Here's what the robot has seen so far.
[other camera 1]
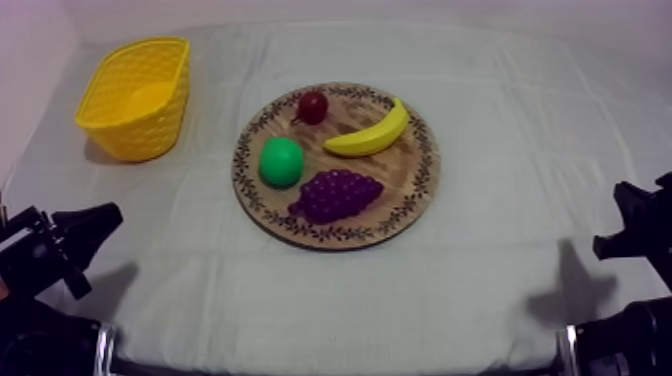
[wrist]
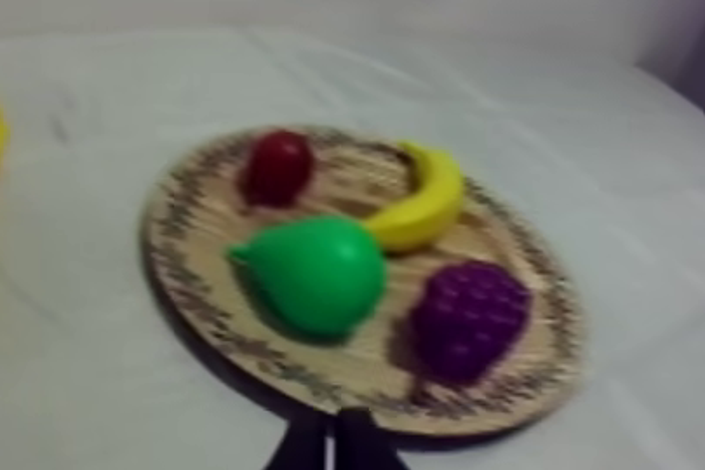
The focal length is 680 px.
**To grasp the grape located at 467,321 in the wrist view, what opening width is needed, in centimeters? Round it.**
about 6 cm

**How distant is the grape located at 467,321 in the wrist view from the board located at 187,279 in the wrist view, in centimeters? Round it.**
about 17 cm

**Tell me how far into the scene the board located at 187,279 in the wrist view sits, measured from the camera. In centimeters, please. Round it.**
about 40 cm

